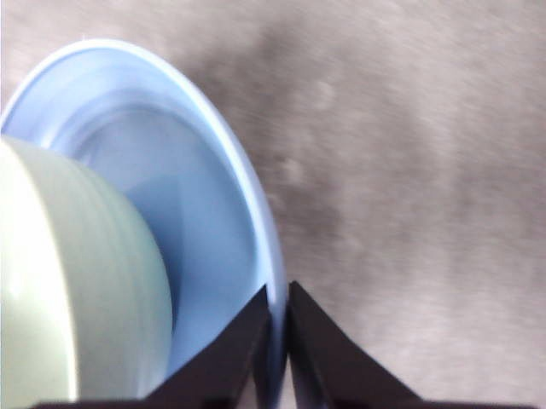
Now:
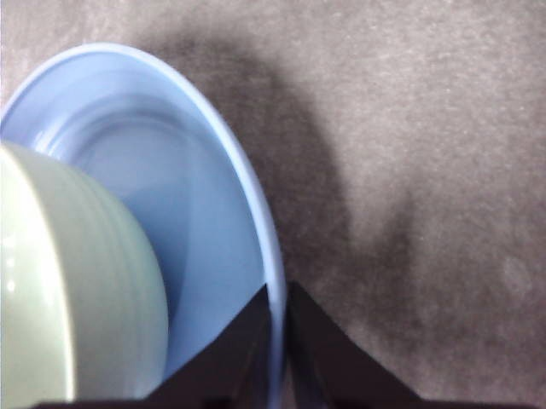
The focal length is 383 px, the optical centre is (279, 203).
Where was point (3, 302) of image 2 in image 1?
out of view
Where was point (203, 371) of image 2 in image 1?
on the gripper
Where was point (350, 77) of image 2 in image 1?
hidden
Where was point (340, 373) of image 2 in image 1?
on the gripper
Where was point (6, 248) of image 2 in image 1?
out of view
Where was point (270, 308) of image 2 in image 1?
on the gripper
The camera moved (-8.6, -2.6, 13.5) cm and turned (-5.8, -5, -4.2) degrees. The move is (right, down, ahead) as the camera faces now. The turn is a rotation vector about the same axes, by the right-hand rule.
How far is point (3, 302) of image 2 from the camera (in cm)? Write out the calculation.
Same point in image 1: out of view, so can't triangulate
Depth ≈ 14.8 cm
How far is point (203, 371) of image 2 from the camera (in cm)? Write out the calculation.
Same point in image 1: it moves with the camera, so can't triangulate
Depth ≈ 7.5 cm
